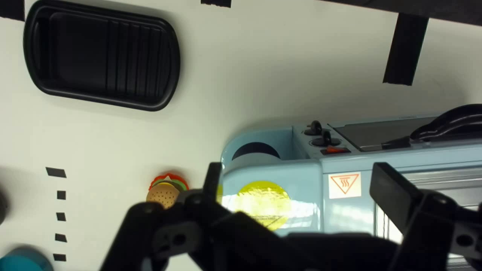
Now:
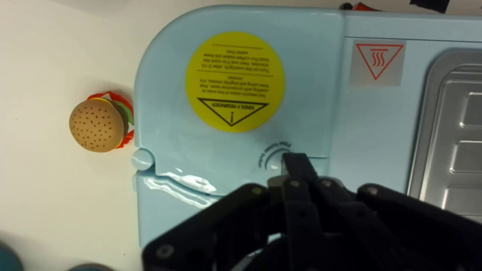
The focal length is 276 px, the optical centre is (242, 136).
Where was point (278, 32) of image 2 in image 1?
[283, 178]
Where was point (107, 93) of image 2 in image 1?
[167, 175]
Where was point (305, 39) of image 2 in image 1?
[299, 180]
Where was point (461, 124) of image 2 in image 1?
hidden
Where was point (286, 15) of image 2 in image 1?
[287, 169]
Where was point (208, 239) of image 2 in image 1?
on the gripper
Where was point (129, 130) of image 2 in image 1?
hidden
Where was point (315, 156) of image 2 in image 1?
hidden
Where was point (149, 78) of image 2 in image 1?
hidden
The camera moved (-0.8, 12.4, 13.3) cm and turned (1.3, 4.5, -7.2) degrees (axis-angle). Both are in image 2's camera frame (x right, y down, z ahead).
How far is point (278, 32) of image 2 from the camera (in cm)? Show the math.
Match in image 1: (283, 178)
Lens distortion: small
With the camera's turn undone = (283, 178) rotated by (-1.3, -4.5, 7.2) degrees = (255, 188)
Shift in y = 188 - 32 = 156 px
Pixels from centre = 188 - 136 = 52 px
Depth = (focal length × move down - pixels from centre × move ahead) / shift = (276 × 12.4 - 52 × 13.3) / 156 = (3422.4 - 691.6) / 156 = 2730.8 / 156 = 17.5 cm
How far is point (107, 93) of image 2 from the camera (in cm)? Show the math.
Match in image 1: (167, 175)
Lens distortion: small
With the camera's turn undone = (167, 175) rotated by (-1.3, -4.5, 7.2) degrees = (138, 171)
Shift in y = 171 - 93 = 78 px
Pixels from centre = 171 - 136 = 35 px
Depth = (focal length × move down - pixels from centre × move ahead) / shift = (276 × 12.4 - 35 × 13.3) / 78 = (3422.4 - 465.5) / 78 = 2956.9 / 78 = 37.9 cm
